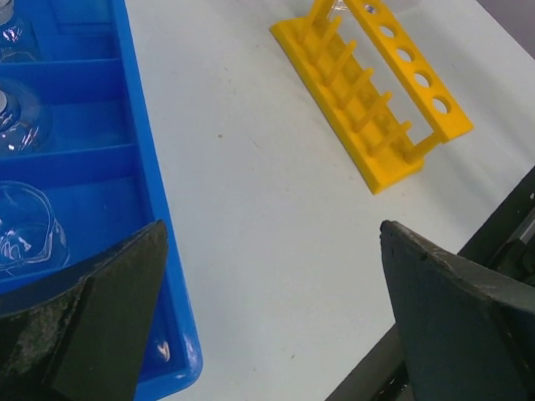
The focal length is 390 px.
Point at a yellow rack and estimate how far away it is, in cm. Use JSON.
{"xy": [379, 145], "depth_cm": 41.0}
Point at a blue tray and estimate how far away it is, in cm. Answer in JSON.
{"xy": [98, 175], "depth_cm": 32.0}
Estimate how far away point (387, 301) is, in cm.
37.5
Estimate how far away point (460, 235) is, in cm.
43.4
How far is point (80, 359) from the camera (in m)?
0.084
